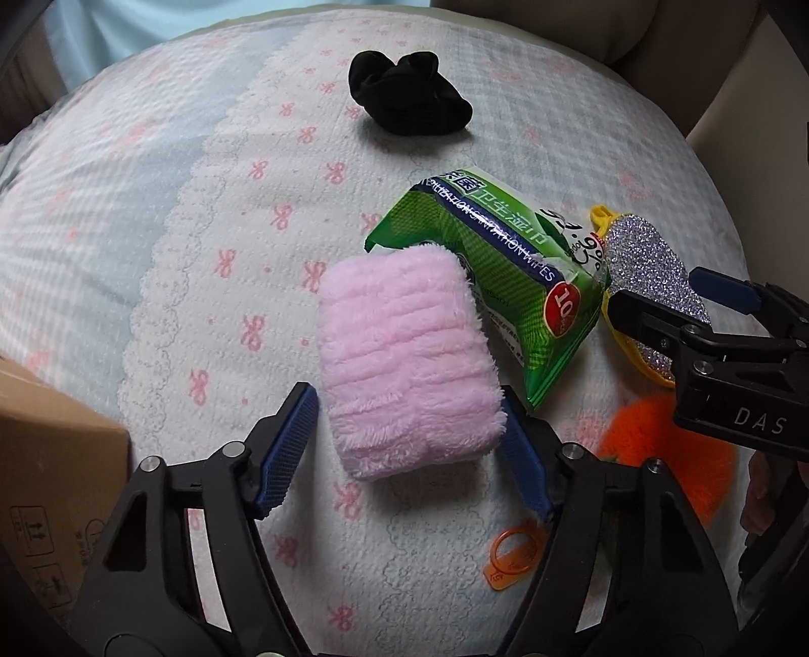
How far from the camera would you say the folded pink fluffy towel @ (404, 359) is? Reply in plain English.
Roughly 8 centimeters from the viewpoint.

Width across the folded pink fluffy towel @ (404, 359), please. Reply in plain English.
Just about 5 centimeters.

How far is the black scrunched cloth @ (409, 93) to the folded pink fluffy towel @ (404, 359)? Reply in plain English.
It comes to 15 centimeters.

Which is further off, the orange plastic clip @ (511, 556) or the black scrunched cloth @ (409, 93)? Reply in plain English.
My answer is the black scrunched cloth.

